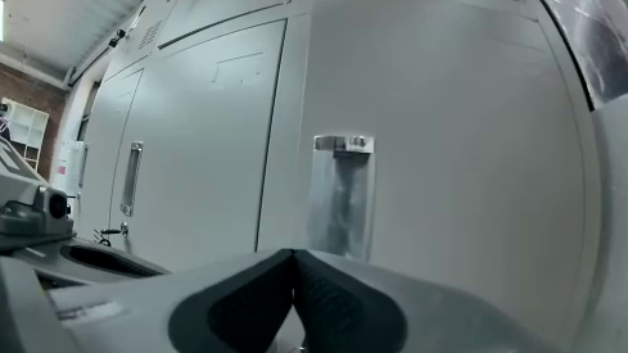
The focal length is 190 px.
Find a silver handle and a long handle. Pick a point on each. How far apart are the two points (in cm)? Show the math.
Silver handle: at (343, 195), depth ≈ 13.6 cm
Long handle: at (129, 181), depth ≈ 23.3 cm
Offset in the image plane ≈ 28.0 cm
Depth offset = 23.3 − 13.6 = 9.7 cm
Straight-line distance = √(offset in the image plane² + depth offset²) = √(28.0² + 9.7²) = 29.6 cm
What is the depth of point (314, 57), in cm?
17.2
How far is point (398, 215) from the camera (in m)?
0.121
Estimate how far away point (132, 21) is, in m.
0.426
